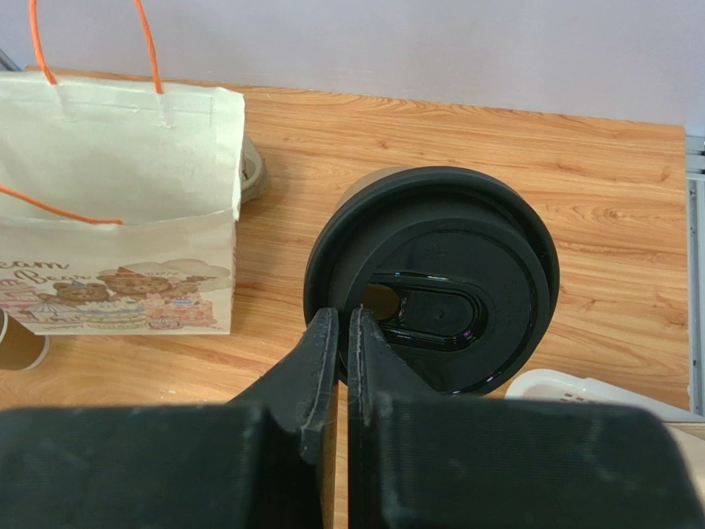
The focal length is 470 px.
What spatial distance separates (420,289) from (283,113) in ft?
2.139

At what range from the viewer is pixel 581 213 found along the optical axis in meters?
0.612

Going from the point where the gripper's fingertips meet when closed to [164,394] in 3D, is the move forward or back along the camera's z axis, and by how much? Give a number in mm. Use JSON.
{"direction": "forward", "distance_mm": 439}

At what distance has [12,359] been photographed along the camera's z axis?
1.911ft

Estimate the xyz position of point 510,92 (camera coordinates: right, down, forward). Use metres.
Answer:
(0.220, -0.239, 0.662)

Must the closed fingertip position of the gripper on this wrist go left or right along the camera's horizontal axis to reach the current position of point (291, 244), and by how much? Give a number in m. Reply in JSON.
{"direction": "left", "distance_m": 0.079}

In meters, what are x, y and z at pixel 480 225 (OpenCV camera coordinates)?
(0.038, -0.012, 0.141)

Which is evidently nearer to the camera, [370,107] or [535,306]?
[535,306]

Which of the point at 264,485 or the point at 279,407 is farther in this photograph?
the point at 279,407

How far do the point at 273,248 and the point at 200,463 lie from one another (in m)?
0.627

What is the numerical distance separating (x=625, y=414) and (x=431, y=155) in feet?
2.196

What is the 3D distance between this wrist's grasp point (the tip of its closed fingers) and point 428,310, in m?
0.030

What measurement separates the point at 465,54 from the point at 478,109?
0.323 ft

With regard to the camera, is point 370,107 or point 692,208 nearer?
point 692,208

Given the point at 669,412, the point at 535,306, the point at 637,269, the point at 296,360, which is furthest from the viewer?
the point at 637,269

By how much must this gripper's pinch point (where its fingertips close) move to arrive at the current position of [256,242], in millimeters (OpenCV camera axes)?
(-129, -48, 507)

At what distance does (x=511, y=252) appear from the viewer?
0.146 meters

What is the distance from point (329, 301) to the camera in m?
0.154

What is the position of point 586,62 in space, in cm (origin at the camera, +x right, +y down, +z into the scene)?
(29.0, -25.0, 58.9)

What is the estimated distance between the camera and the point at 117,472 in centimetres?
3.1

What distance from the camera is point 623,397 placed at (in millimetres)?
422

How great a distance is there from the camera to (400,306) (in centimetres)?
15.7

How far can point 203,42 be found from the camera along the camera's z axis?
2.330 feet

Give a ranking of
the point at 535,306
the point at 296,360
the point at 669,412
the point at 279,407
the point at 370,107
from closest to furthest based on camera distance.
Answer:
the point at 279,407, the point at 296,360, the point at 535,306, the point at 669,412, the point at 370,107

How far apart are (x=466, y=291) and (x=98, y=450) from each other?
13.1 centimetres

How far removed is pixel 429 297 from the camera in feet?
0.506

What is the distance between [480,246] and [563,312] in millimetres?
475
